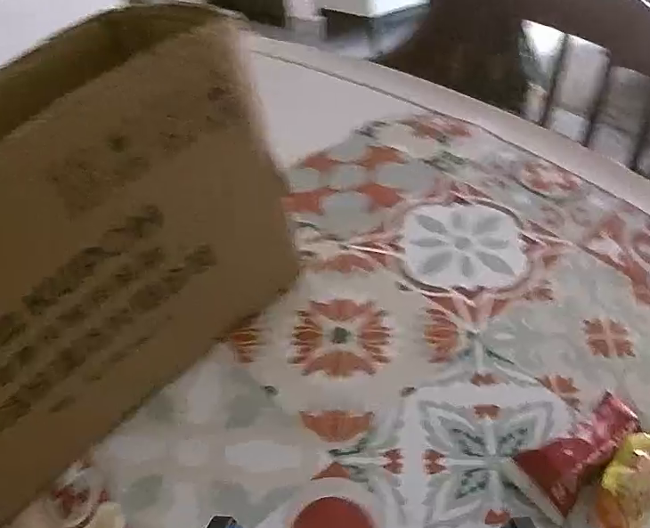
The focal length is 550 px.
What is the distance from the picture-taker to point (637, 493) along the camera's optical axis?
0.556 ft

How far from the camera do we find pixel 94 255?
0.203m

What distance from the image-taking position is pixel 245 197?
24.3 cm

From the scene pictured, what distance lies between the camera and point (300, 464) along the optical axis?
223mm

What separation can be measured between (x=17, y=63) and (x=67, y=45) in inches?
1.21

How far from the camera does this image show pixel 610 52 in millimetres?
462

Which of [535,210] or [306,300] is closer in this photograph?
[306,300]

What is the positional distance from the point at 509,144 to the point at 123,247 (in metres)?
0.275

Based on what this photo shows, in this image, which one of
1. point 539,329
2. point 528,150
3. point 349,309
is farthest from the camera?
point 528,150

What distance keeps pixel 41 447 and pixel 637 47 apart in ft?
1.836

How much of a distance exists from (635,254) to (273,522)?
242mm

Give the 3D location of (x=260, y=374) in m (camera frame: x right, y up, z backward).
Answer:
(-0.032, -0.053, -0.261)

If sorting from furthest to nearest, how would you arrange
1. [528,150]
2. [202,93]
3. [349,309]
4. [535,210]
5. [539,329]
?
[528,150], [535,210], [349,309], [539,329], [202,93]

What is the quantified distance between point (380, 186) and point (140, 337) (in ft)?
0.602

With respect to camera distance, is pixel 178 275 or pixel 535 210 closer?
pixel 178 275

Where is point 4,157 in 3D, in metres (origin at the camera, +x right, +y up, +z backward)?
(-0.108, 0.042, -0.162)

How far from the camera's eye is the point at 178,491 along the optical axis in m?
0.223

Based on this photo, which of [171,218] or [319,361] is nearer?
[171,218]

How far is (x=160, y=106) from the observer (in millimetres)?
195

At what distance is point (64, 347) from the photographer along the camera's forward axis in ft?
0.689

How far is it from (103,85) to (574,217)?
10.33 inches

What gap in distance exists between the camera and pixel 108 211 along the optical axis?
0.656 feet

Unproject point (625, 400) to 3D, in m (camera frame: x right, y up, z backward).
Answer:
(0.137, -0.057, -0.217)
